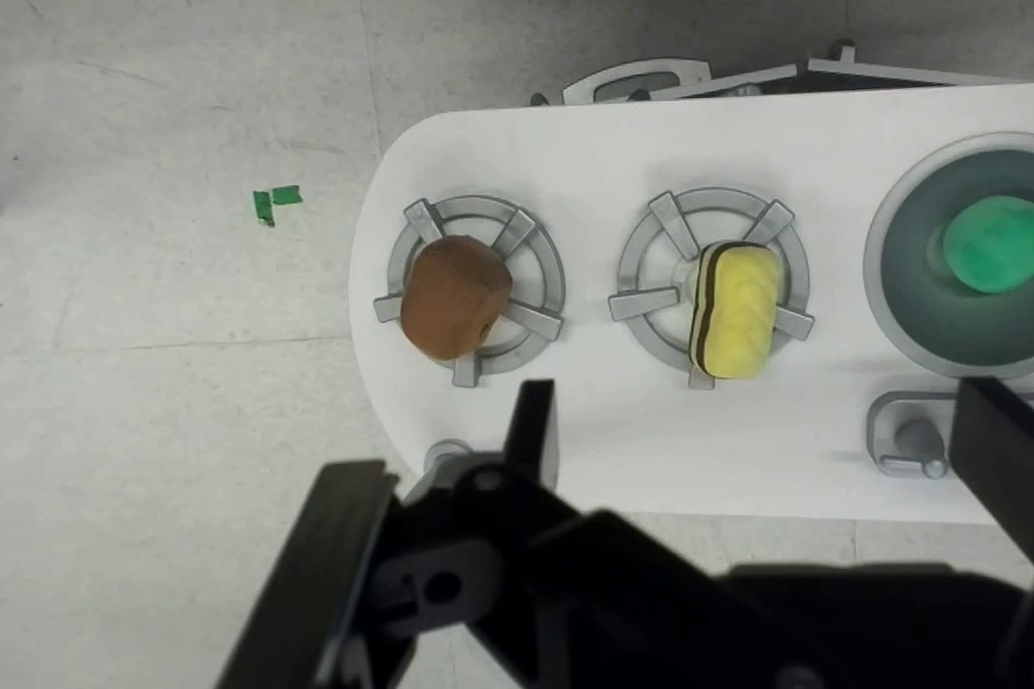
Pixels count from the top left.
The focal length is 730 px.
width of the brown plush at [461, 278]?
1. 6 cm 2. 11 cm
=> 1.
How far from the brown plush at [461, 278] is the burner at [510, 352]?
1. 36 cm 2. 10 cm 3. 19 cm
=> 2.
